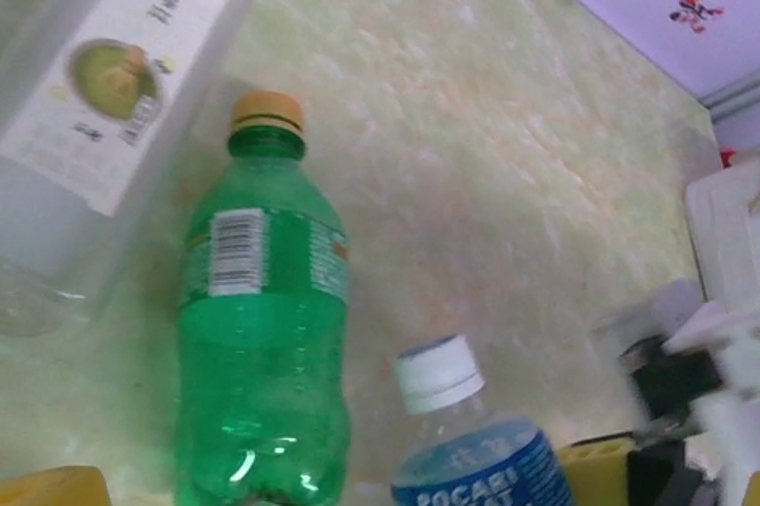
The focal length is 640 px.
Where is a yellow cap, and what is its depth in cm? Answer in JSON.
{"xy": [268, 110], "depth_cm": 25.3}
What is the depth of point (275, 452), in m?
0.20
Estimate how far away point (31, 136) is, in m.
0.17
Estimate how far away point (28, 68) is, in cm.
17.9
